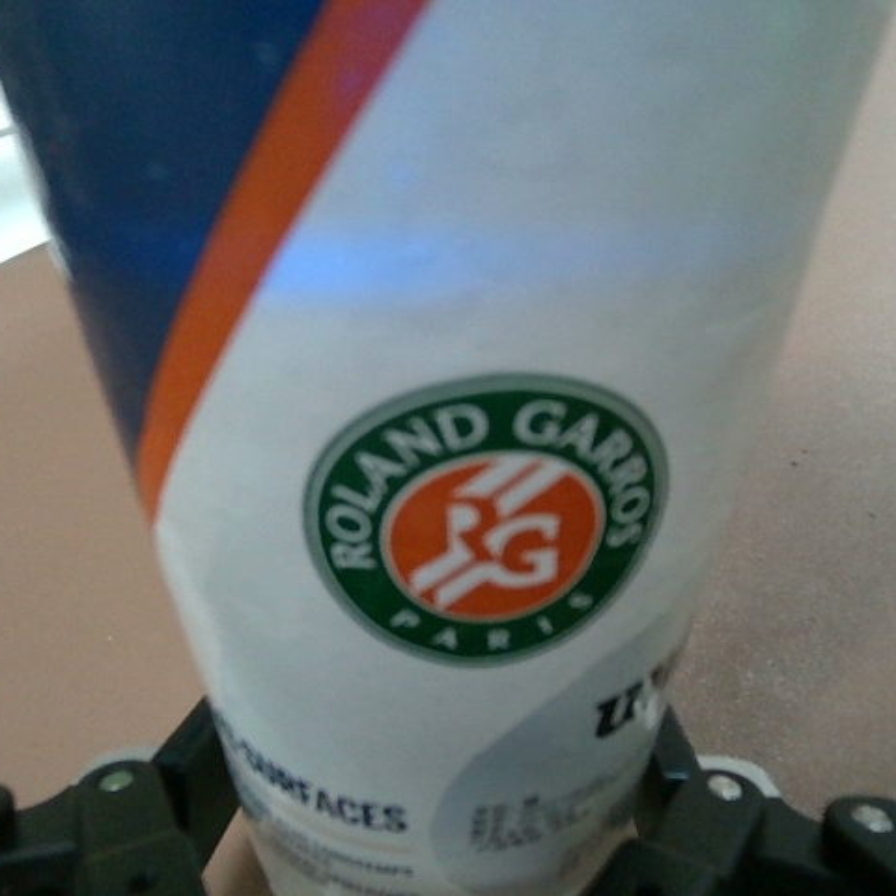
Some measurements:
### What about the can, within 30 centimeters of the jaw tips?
yep

